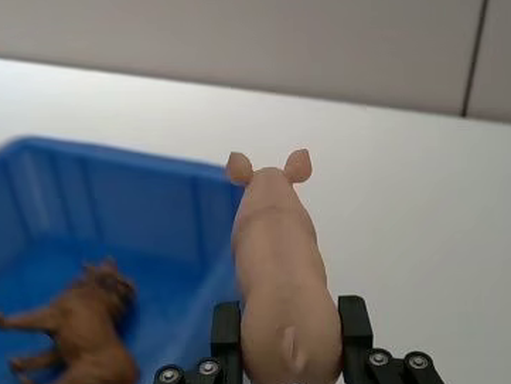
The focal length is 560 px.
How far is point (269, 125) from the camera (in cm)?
51.7
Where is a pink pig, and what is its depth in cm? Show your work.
Position in the image: (279, 261)
Opposite edges: (241, 293), (327, 284)
Apparent span = √((327 − 241)² + (293 − 284)²) = 86 px
True span ≈ 2.6 cm
Depth = focal length × true span / apparent span = 560 × 2.6 / 86 = 16.9 cm
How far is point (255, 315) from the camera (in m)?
0.161
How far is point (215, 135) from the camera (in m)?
0.504
